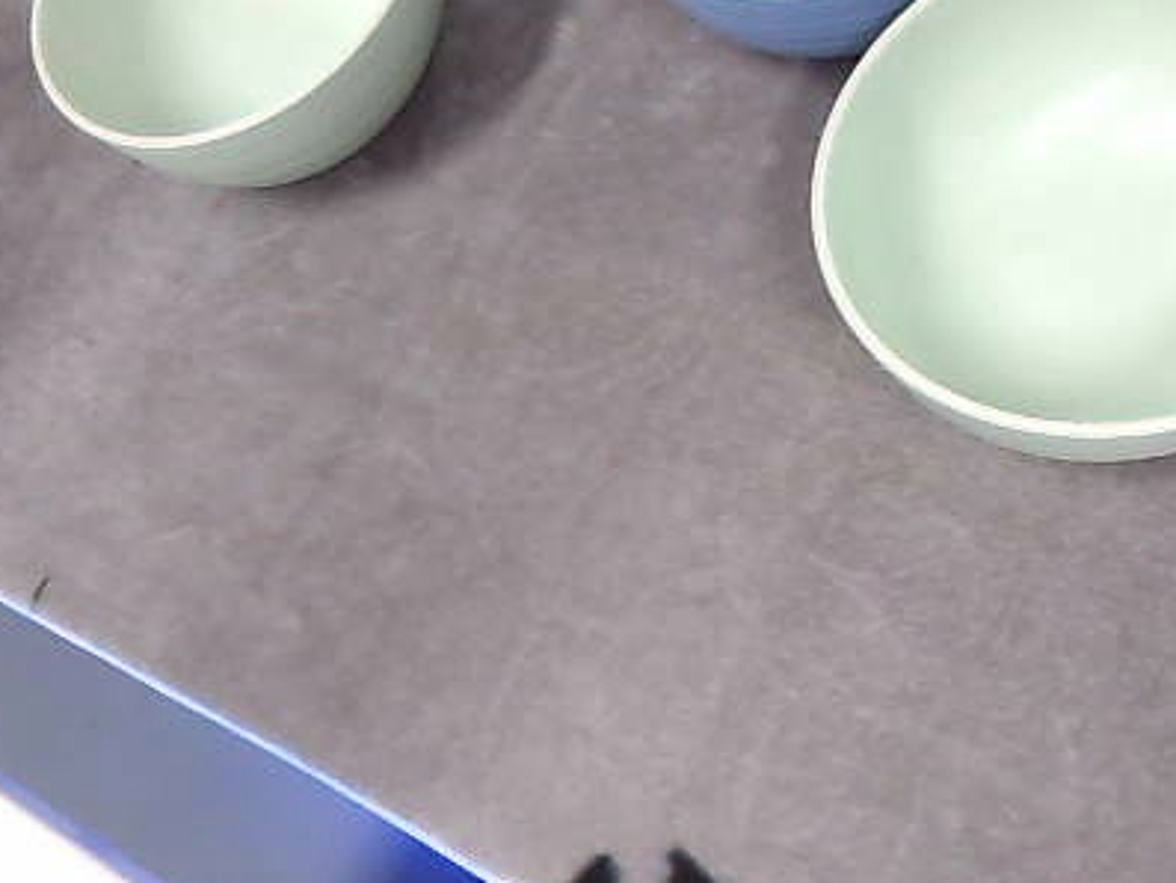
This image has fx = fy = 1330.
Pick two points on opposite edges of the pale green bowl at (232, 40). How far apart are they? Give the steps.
Real span: about 12.2 cm
Edge pixels: (34, 56), (431, 56)
Span in the image = 431 - 34 = 397 px
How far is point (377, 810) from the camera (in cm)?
36.4
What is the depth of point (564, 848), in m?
0.345
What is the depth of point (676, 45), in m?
0.413
